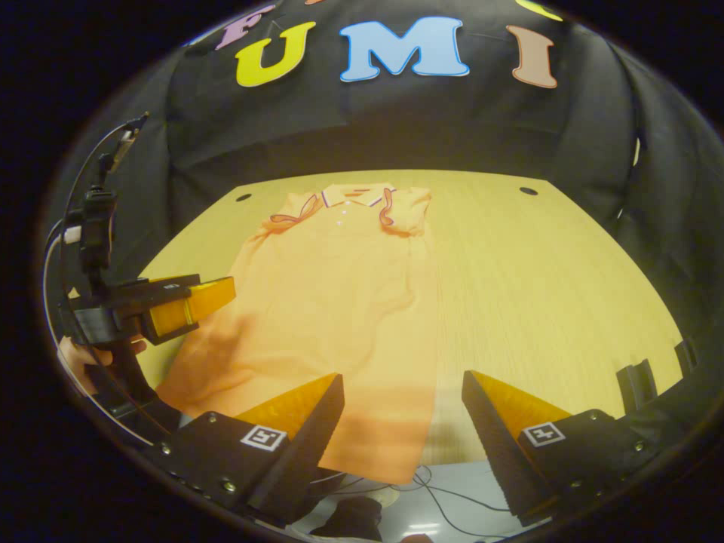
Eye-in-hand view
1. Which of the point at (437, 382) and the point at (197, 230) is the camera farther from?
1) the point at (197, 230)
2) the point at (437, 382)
1
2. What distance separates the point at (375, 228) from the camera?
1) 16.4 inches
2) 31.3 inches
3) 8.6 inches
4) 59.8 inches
1
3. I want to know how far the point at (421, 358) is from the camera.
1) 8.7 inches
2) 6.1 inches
1
